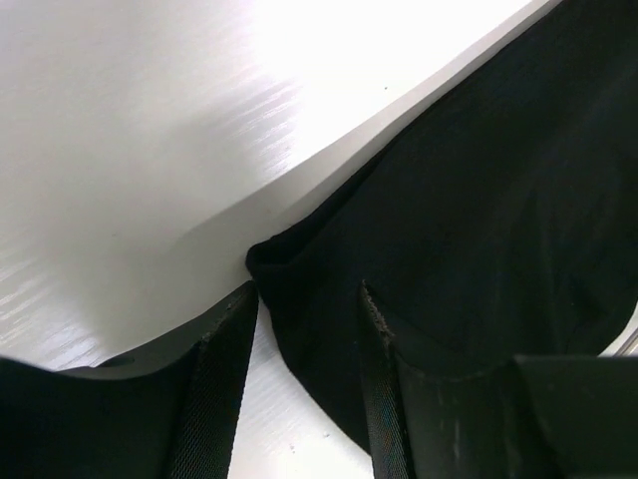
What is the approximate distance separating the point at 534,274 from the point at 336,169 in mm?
187

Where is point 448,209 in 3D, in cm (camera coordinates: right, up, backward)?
(6.4, 1.7, -19.5)

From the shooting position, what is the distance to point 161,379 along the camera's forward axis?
0.199 feet

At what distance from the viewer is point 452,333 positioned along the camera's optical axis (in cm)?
23.6

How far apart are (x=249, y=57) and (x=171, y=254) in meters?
0.068

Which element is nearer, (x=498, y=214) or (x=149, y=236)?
(x=149, y=236)

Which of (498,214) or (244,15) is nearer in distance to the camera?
(244,15)

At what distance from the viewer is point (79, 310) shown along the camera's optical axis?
4.71 inches

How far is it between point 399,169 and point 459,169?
0.040 m

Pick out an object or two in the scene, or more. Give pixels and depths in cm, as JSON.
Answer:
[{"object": "clothing", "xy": [498, 200], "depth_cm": 21.6}]

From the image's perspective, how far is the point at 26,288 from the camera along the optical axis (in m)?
0.110

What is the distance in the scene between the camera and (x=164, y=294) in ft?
0.436

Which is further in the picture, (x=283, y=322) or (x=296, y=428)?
(x=296, y=428)

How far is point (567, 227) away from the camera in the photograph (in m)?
0.271

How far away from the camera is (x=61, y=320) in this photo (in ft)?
0.386

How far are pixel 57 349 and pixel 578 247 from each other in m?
0.327

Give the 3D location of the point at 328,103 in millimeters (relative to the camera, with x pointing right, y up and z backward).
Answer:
(3, 50, -141)

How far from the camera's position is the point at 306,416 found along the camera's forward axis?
196 mm
